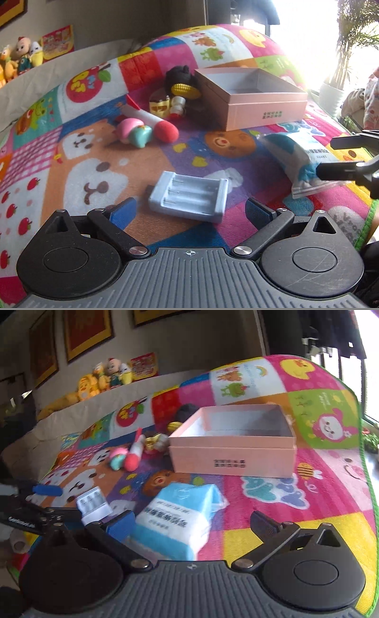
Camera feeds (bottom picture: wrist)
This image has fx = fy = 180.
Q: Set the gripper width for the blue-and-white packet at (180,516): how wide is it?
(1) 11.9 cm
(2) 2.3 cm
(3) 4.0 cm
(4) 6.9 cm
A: 4
